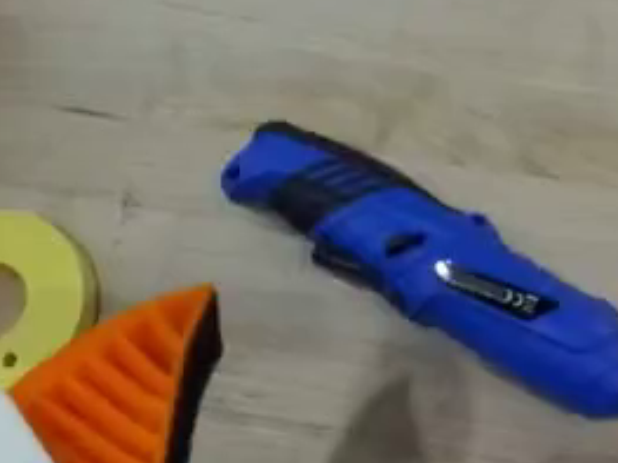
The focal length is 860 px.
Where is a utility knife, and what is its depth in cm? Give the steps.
Pixel: (438, 285)
Edges: (412, 321), (475, 214)
Span in the image = √((475 - 412)² + (321 - 214)²) = 124 px
Physical span ≈ 5.4 cm
Distance from the camera = focal length × physical span / span in the image = 860 × 5.4 / 124 = 37.5 cm
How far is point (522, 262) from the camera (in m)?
0.362
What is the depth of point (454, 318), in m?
0.358
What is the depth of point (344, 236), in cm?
37.0
